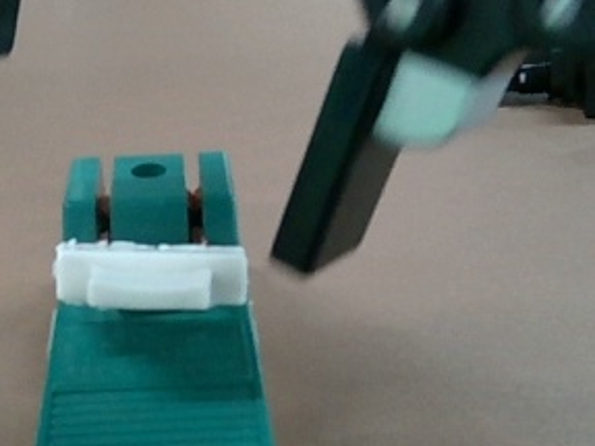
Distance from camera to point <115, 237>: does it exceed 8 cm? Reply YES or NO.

YES

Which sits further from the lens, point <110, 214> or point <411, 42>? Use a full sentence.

Ranking point <411, 42> and point <110, 214> by depth, the farther comes out as point <110, 214>.

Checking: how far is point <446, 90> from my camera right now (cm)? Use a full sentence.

In camera coordinates, point <446, 90> has a depth of 13.5 cm.

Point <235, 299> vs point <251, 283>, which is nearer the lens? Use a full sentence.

Looking at point <235, 299> and point <251, 283>, the camera sits closer to point <235, 299>.

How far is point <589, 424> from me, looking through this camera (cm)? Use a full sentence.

In this image, the depth of point <589, 424> is roughly 19.3 cm.

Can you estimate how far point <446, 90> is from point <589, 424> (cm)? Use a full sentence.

From point <589, 424> to point <446, 90> it is 9.8 cm.

